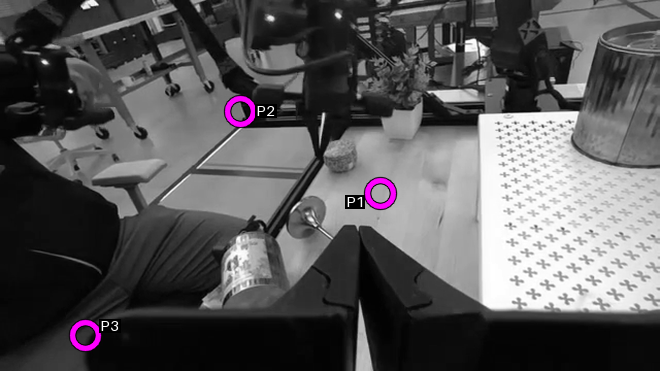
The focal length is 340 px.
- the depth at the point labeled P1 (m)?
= 0.542
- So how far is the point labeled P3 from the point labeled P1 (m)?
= 0.688
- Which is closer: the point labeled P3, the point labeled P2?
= point labeled P3
